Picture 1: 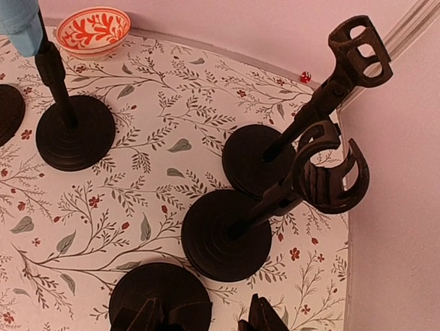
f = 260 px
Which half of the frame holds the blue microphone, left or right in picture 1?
left
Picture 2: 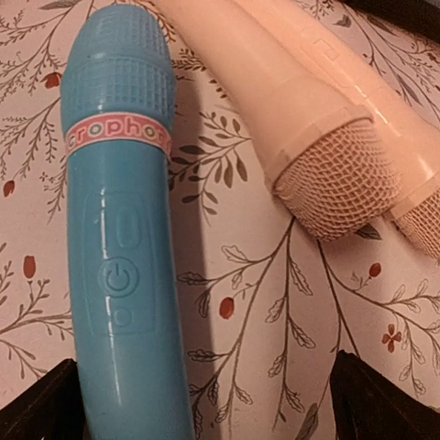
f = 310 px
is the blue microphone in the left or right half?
left
